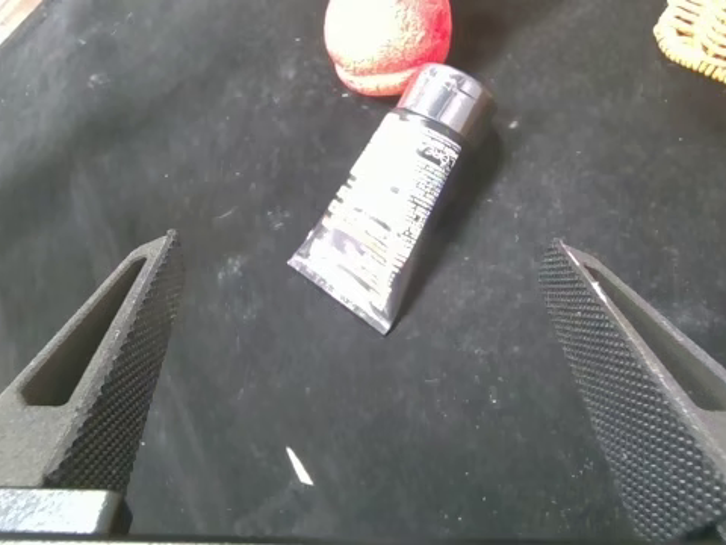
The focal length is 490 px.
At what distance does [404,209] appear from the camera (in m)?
0.245

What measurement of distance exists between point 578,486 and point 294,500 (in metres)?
0.126

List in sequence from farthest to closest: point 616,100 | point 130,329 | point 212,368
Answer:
point 212,368 → point 616,100 → point 130,329

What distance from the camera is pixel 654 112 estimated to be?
243 millimetres

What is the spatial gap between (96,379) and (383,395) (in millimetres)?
175

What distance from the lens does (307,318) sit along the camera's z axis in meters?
0.272

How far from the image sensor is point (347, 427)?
240mm

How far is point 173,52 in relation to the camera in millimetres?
433

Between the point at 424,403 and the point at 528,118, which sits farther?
the point at 528,118

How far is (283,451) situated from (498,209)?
0.539 feet

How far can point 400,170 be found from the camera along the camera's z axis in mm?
246

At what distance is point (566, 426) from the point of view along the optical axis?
0.676 feet

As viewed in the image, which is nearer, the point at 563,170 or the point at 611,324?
the point at 611,324

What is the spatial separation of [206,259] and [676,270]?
25.7 cm

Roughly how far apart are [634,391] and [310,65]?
324mm

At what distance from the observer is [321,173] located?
1.018 feet

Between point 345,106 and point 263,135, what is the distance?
63 millimetres

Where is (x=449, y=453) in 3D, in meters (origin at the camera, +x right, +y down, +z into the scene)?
(0.038, 0.079, 0.218)

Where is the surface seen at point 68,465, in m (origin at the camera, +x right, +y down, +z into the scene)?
(-0.042, 0.028, 0.067)

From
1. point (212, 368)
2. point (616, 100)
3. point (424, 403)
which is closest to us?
point (424, 403)

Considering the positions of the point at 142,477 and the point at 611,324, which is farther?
the point at 142,477

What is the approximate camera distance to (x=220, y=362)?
0.930ft

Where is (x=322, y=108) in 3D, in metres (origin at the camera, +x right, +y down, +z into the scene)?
(-0.028, -0.111, 0.333)
